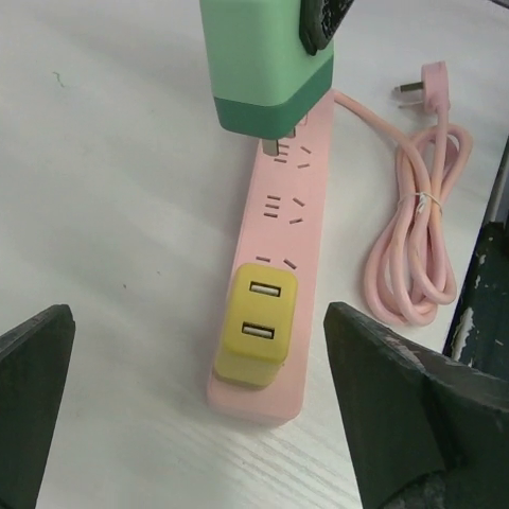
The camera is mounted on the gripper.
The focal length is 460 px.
Q1. Holding the pink socket strip still, which way must the gripper be shifted, left or right as the camera sees it, to end up at the pink socket strip?
[a] left [b] right
A1. [b] right

Q2. Which way should the gripper move sideways to back away from the pink socket strip, left or right, from the camera's view?
[a] left [b] right
A2. [a] left

Q3. Suppose the gripper picks items starting from the bottom of the frame and working up. Which of the green plug seen at (x=271, y=80) or the pink socket strip does it pick second?
[a] the pink socket strip [b] the green plug
A3. [b] the green plug

Q4. Assuming the pink socket strip and the yellow plug seen at (x=252, y=350) were identical in real size, which would cover fewer pixels, the yellow plug seen at (x=252, y=350) or the pink socket strip?
[a] the yellow plug [b] the pink socket strip
A4. [b] the pink socket strip

